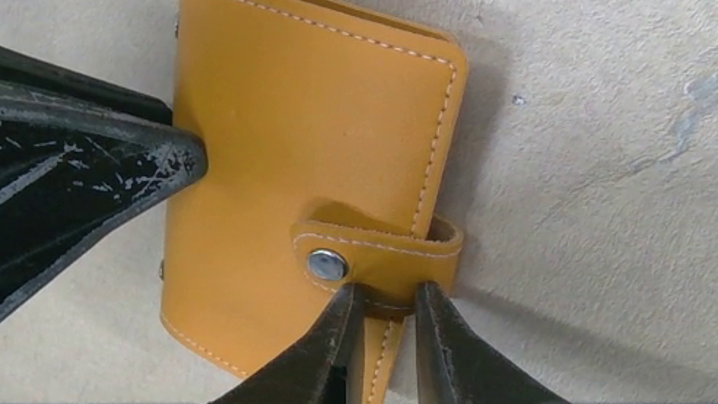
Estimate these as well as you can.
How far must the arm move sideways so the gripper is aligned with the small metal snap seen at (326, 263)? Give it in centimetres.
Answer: Left by 1.5 centimeters.
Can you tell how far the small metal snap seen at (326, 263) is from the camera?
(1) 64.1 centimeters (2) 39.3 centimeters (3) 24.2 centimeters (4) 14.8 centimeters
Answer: (4)
